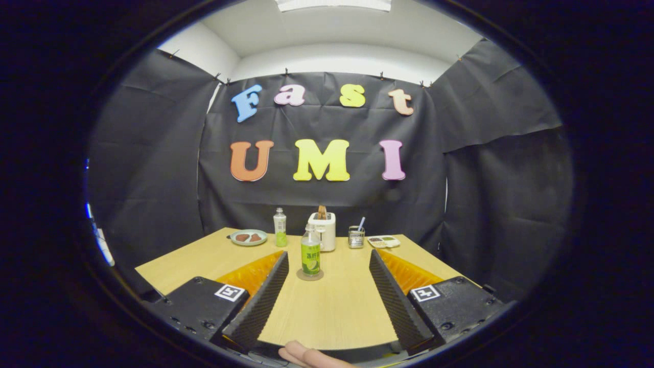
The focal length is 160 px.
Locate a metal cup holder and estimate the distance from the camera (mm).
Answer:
(356,237), 764 mm

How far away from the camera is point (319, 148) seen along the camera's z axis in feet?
3.375

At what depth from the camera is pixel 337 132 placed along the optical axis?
1041 mm

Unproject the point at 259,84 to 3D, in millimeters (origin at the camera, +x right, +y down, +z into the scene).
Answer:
(-608, -1004, 1017)

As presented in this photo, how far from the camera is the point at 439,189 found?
0.976m

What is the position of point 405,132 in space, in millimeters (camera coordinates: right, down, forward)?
(519, -447, 1014)

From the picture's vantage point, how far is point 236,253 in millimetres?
584

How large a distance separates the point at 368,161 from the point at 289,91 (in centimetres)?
86.1

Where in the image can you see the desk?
[337, 312]

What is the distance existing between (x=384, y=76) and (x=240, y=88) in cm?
125.4

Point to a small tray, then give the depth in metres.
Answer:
(383, 241), 0.778 metres

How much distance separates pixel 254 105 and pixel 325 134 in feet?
2.069

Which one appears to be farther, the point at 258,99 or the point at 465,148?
the point at 258,99

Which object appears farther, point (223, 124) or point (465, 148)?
point (223, 124)

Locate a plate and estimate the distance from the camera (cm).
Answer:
[248, 237], 76.8 cm

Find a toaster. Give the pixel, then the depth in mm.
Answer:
[323,231], 699 mm

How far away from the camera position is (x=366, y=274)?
492 millimetres

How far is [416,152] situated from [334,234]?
844mm

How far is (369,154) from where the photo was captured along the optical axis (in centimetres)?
102.8

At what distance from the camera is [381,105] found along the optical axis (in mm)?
1052

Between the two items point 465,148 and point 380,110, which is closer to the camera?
point 465,148

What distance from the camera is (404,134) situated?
1015mm
